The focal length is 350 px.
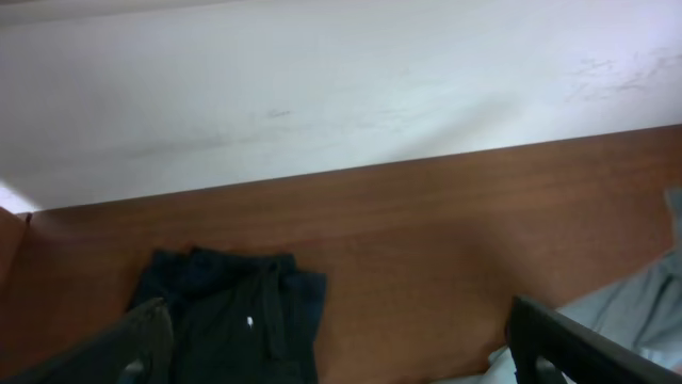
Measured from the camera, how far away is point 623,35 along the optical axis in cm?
54.9

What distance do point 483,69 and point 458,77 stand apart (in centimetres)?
4.1

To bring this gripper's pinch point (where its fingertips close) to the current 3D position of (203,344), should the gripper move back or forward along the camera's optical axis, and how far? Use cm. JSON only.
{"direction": "forward", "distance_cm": 36.0}

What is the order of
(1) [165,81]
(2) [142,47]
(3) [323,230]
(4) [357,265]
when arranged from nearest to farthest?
1. (2) [142,47]
2. (1) [165,81]
3. (4) [357,265]
4. (3) [323,230]

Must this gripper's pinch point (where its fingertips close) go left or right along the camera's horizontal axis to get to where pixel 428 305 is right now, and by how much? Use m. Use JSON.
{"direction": "right", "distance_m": 0.141}

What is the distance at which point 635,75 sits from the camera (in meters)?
0.62

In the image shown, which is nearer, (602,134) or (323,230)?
(323,230)

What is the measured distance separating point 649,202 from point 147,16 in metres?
0.89

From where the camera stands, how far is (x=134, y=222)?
25.94 inches

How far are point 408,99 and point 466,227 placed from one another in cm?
25.5

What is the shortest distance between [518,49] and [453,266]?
1.202 ft

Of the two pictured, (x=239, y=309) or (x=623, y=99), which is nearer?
(x=239, y=309)

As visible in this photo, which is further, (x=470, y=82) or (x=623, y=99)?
(x=623, y=99)

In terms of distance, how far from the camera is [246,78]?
0.51 meters

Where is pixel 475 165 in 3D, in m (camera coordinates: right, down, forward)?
(0.276, -0.055, 0.714)

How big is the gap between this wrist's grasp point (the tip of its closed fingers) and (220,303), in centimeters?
43.5

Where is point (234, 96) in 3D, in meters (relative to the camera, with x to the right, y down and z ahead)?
(-0.166, -0.149, 0.536)

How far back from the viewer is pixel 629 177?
0.69 meters

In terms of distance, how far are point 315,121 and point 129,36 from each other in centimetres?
28.9

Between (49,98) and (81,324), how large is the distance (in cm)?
35.4

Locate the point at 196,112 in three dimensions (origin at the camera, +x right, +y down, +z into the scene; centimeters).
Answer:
(-23.1, -12.7, 54.8)

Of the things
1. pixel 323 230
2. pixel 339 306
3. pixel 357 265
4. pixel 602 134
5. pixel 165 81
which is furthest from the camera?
pixel 602 134

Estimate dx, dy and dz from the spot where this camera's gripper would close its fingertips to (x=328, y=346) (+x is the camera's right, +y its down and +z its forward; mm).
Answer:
(-20, 201, 434)

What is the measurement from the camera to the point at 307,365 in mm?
479

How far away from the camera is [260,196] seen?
685mm

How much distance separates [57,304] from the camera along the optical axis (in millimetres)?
573

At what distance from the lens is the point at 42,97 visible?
0.49 m
